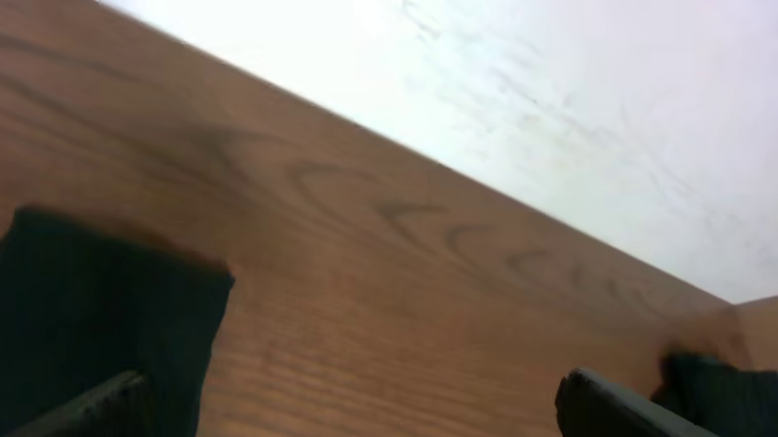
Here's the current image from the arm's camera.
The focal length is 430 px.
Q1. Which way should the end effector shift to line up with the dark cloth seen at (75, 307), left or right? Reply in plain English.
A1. Looks like left.

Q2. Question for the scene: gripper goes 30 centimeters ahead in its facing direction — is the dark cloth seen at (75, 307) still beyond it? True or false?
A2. false

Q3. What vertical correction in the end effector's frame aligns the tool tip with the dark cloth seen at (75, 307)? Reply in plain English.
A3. Shift 8.6 centimeters down.

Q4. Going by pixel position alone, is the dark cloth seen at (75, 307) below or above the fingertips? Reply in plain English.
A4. The dark cloth seen at (75, 307) appears above the fingertips in the picture.

